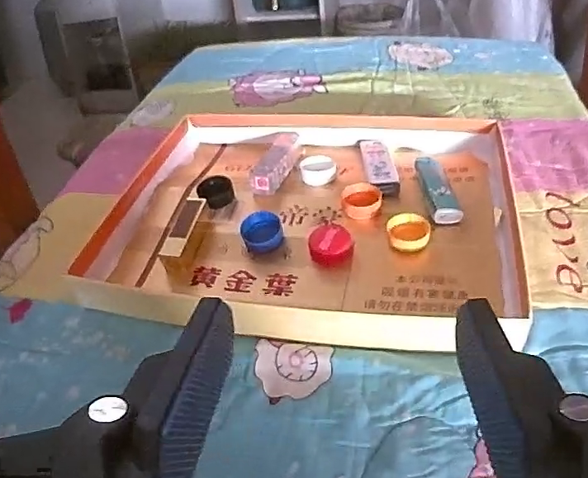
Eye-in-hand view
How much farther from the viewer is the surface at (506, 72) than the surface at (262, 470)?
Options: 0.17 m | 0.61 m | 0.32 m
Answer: 0.32 m
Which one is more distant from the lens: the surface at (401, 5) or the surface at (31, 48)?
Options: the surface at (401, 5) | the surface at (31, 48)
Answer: the surface at (31, 48)
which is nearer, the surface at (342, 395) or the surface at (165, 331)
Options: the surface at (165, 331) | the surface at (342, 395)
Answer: the surface at (342, 395)
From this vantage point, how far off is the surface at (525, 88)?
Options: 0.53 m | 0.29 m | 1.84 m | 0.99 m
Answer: 0.53 m
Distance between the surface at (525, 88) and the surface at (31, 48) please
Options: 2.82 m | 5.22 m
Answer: 2.82 m
